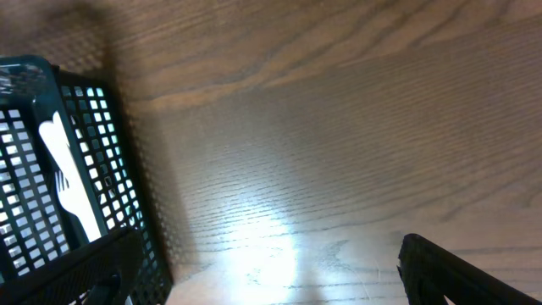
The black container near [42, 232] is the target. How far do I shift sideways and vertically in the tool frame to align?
The gripper should go 24.8 cm left and 13.4 cm down.

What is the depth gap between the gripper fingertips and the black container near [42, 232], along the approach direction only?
16.1 cm in the pointing direction.

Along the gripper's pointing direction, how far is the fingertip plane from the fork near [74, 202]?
19.0 cm from the fingertips.

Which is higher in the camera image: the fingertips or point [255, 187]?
Point [255, 187] is higher in the camera image.

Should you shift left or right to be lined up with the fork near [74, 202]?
I'd say left.

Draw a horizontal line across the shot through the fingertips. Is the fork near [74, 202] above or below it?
In the shot, the fork near [74, 202] is above the fingertips.

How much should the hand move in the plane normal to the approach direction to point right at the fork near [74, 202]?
Aligning the claw with the fork near [74, 202] in the gripper frame takes 22.7 cm left and 11.5 cm down.

